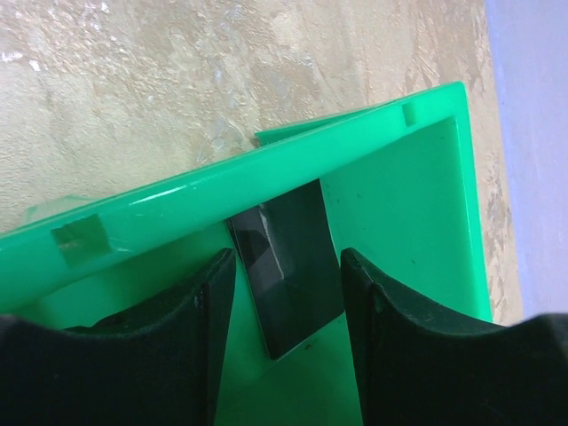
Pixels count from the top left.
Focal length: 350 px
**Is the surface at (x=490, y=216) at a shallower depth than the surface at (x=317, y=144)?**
No

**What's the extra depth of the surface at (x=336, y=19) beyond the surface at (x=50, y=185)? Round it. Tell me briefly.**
Close to 7 cm.

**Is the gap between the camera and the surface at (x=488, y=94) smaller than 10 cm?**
No

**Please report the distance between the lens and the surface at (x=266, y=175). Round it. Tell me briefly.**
Looks like 8 cm.

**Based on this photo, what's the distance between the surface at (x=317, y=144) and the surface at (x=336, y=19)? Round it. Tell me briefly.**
About 14 cm.

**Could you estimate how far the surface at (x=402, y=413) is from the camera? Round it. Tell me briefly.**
It's 7 cm away.

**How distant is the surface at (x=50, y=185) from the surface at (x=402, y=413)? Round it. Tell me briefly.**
~12 cm

